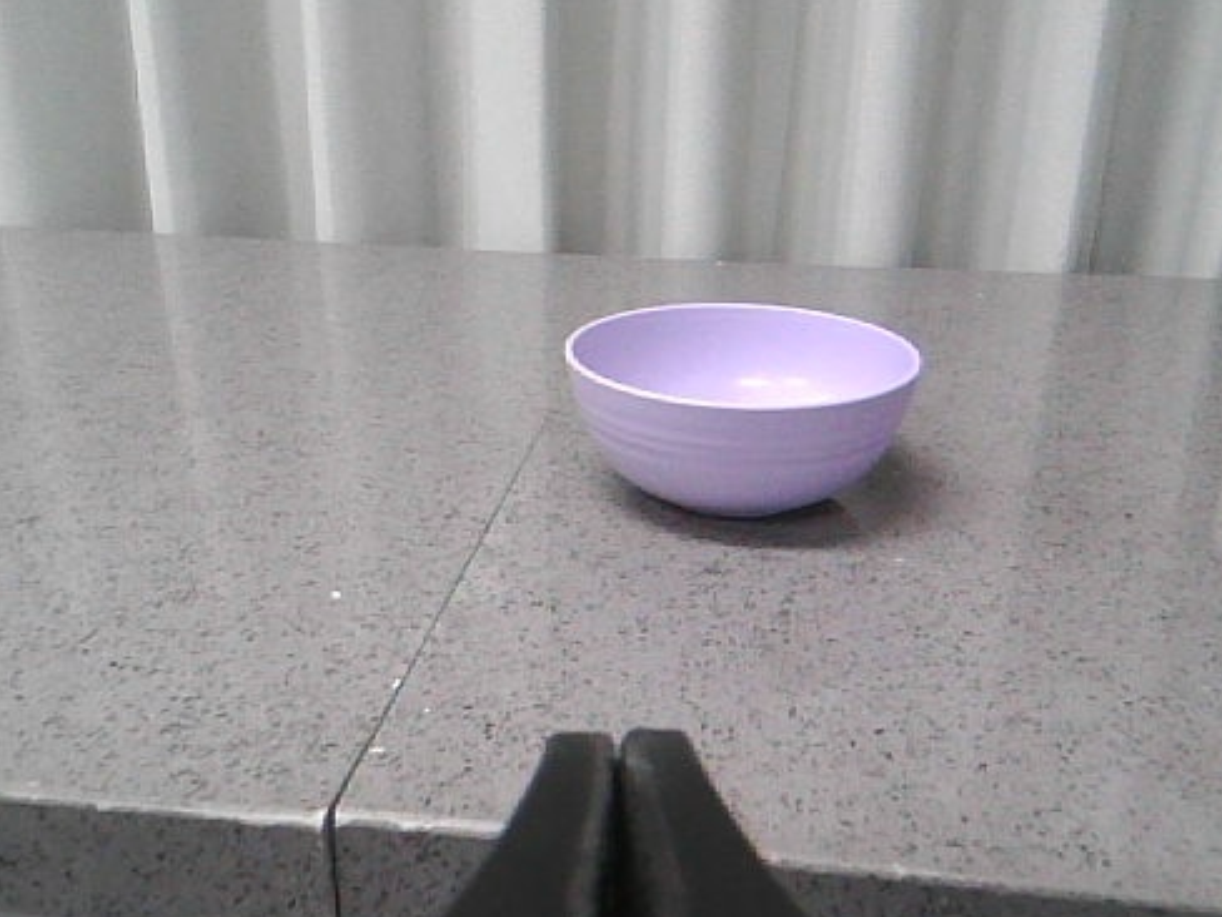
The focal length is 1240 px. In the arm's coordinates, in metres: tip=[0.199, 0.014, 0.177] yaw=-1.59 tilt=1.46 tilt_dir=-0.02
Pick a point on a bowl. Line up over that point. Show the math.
Bowl: at (739, 412)
Where the gripper would land: below the picture
Gap right in the picture ≈ 0.046 m
Gap up in the picture ≈ 0.286 m
Picture right, in the arm's axes = (cos(yaw), sin(yaw)) = (cos(-1.59), sin(-1.59)) = (-0.019, -1.000)
Picture up, in the arm's axes = (-sin(yaw), cos(yaw)) = (1.000, -0.019)
Move = gap right * picture right + gap up * picture up = 0.046 * (-0.019, -1.000) + 0.286 * (1.000, -0.019) = (0.285, -0.051) m
Target = tip + move = (0.199, 0.014) + (0.285, -0.051) = (0.484, -0.037) m
Distance to move = sqrt(0.285^2 + (-0.051)^2) = 0.290 m
Lined up to begin with (within 0.02 m)? 0.290 >= 0.02, so no
